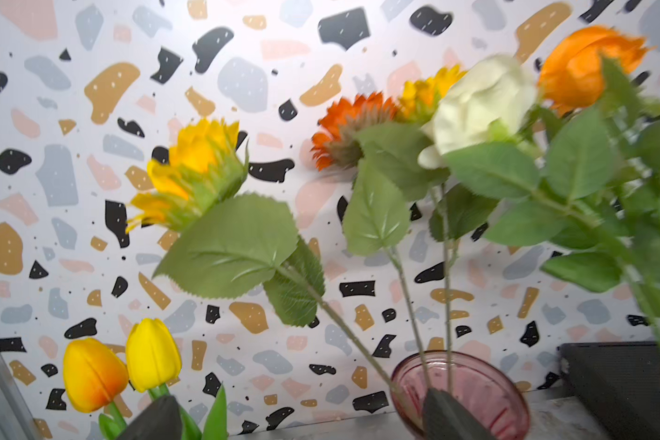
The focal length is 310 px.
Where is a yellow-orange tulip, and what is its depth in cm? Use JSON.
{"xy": [94, 372], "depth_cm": 19.4}
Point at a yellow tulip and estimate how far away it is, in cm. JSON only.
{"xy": [154, 354], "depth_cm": 20.3}
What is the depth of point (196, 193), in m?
0.176
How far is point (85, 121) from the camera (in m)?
0.337
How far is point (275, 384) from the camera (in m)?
0.463
